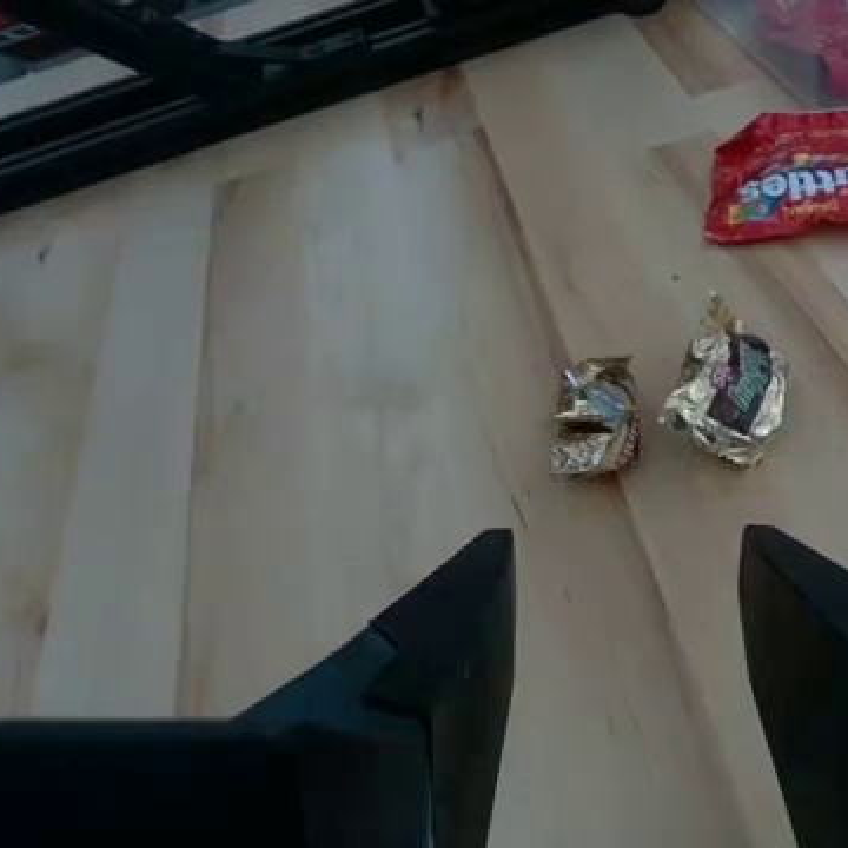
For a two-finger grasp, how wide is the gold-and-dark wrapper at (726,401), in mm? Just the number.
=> 31
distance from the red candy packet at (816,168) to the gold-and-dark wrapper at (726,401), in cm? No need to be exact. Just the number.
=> 12
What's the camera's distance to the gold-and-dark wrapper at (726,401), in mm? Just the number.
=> 217
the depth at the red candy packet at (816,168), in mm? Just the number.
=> 281
